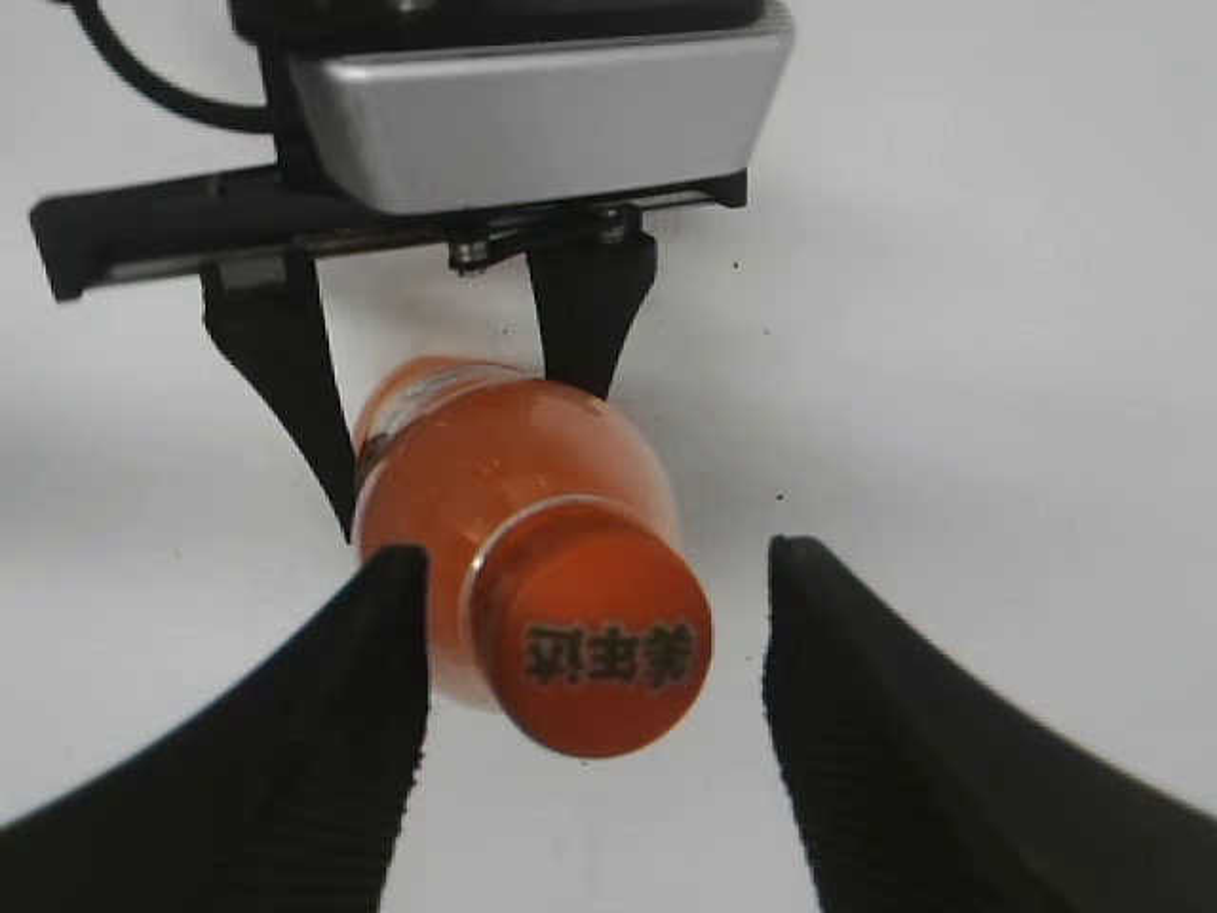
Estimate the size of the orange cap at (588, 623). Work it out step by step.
True size ≈ 3.2 cm
Endpoints: (534, 514), (648, 742)
Size in the image = √((648 − 534)² + (742 − 514)²) = 255 px
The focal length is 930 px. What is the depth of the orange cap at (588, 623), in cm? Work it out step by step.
Depth = focal length × true size ÷ size in the image = 930 × 3.2 ÷ 255 = 11.7 cm
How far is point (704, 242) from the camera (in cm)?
36.9
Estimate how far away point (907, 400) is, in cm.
39.7
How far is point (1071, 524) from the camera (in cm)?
42.1
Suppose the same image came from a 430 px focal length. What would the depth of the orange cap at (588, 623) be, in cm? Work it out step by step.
Depth = focal length × true size ÷ size in the image = 430 × 3.2 ÷ 255 = 5.4 cm
